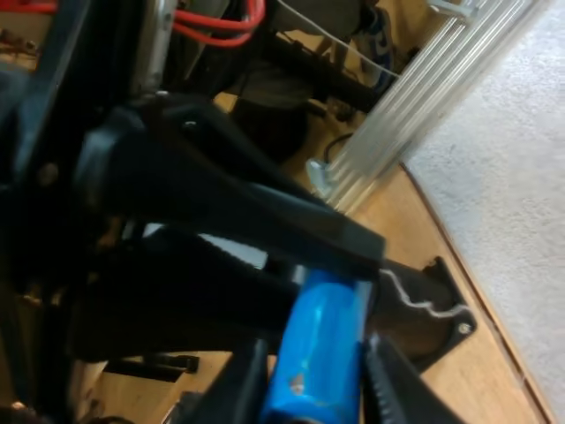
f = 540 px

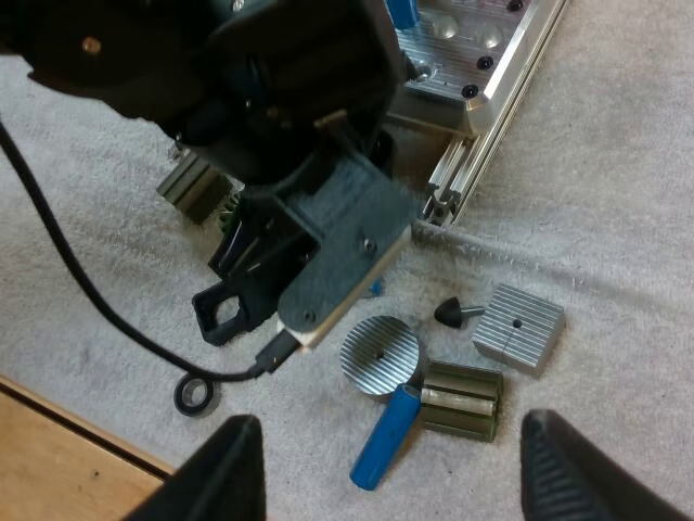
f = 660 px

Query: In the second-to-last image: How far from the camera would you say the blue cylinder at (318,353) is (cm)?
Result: The depth of the blue cylinder at (318,353) is 9.5 cm.
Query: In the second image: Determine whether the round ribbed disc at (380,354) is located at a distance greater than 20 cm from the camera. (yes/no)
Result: Yes.
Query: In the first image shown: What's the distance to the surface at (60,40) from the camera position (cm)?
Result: In camera coordinates, the surface at (60,40) has a depth of 13.0 cm.
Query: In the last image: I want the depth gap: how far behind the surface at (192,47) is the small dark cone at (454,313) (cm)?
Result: The small dark cone at (454,313) is farther from the camera than the surface at (192,47) by 16.4 cm.
